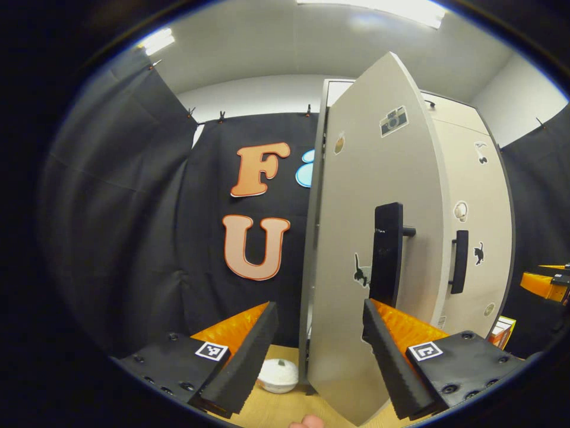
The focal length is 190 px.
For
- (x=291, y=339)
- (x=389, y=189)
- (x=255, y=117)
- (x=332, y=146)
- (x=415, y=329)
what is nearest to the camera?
(x=415, y=329)

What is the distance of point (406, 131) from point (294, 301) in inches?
38.18

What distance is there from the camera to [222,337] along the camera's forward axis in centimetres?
8.7

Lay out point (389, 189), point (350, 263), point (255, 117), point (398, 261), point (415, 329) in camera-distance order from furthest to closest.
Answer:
point (255, 117), point (350, 263), point (389, 189), point (398, 261), point (415, 329)

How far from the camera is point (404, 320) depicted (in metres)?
0.089

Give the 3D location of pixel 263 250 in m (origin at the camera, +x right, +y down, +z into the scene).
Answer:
(-0.114, 0.208, 0.946)

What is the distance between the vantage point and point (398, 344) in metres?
0.065

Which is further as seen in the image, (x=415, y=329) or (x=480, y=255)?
(x=480, y=255)

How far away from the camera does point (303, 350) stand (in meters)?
0.392

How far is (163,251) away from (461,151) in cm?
123.0

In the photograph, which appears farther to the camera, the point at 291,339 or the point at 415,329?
the point at 291,339

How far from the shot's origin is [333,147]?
38.6 cm

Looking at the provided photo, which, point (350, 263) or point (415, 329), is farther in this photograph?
point (350, 263)

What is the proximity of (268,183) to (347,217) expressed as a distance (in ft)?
2.493

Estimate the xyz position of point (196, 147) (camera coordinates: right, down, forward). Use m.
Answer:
(-0.593, -0.482, 1.078)

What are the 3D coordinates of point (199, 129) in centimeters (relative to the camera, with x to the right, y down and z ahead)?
(-65.7, -68.5, 116.5)

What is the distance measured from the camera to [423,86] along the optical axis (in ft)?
3.811

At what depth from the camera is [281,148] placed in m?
1.050

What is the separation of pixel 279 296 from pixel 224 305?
36.6 centimetres

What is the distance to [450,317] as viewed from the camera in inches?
9.77

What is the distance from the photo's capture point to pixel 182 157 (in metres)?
0.974

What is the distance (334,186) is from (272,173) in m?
0.700

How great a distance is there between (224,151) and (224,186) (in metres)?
0.271
